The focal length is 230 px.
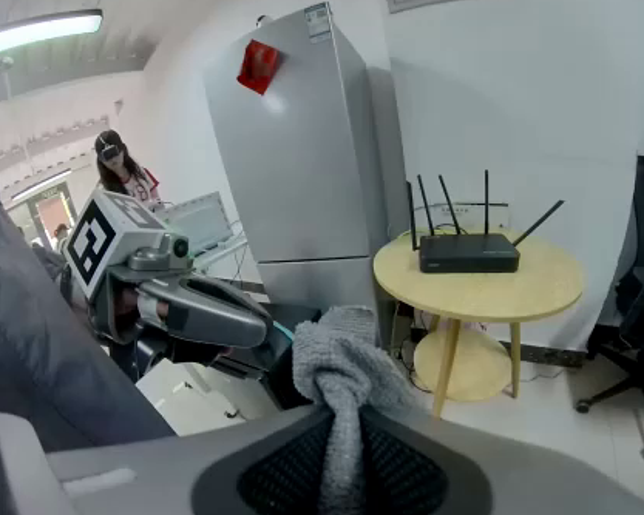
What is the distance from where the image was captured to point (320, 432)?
7.9cm

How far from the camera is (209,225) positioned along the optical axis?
1073mm

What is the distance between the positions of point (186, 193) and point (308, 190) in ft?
5.069

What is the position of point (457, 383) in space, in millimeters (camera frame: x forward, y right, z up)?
(663, 479, -436)

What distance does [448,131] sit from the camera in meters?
0.765

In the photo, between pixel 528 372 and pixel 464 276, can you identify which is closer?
pixel 464 276

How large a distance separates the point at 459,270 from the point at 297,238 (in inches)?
22.95

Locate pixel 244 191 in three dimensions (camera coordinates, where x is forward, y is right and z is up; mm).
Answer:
(900, -302, 260)

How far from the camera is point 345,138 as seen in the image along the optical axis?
68.0 centimetres

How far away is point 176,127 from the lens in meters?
1.619

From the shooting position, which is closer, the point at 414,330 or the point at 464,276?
the point at 464,276

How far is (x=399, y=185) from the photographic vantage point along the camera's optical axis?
1145mm

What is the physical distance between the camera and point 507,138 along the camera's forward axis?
0.647m

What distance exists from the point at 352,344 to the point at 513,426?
1114 mm

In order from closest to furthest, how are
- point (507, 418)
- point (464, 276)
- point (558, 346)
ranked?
point (464, 276)
point (507, 418)
point (558, 346)

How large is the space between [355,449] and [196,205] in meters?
1.173

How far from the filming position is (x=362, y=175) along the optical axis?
0.748 m

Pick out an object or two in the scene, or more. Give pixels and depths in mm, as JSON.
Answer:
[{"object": "tall grey fridge", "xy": [301, 167], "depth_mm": 772}, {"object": "grey cloth", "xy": [346, 373], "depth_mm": 100}]
